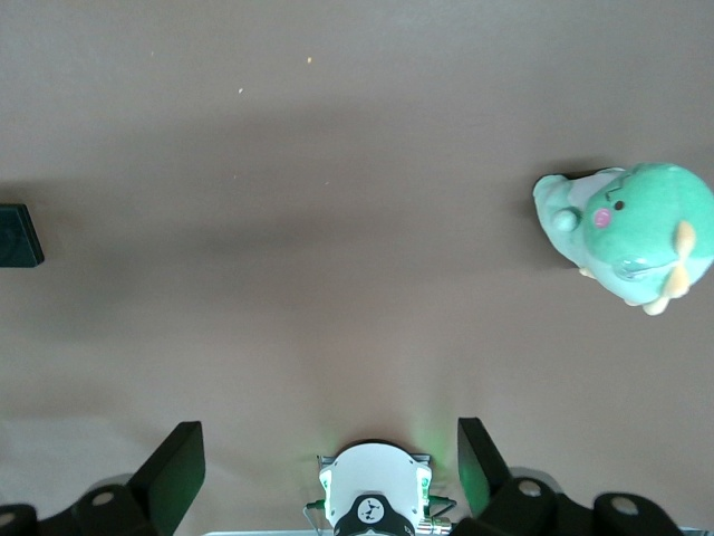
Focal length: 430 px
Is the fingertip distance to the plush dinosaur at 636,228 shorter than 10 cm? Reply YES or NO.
NO.
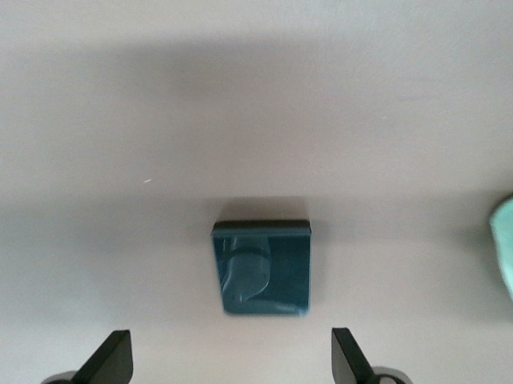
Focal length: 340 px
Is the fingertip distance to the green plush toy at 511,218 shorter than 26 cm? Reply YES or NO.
YES.
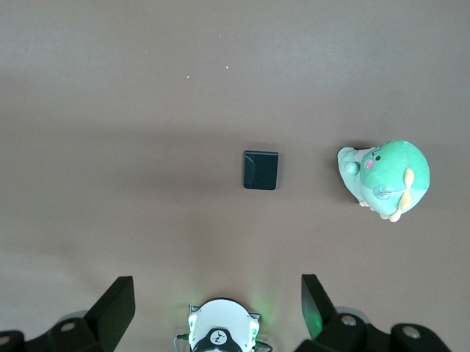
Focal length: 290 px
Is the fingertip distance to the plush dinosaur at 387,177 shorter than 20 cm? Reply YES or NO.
NO.
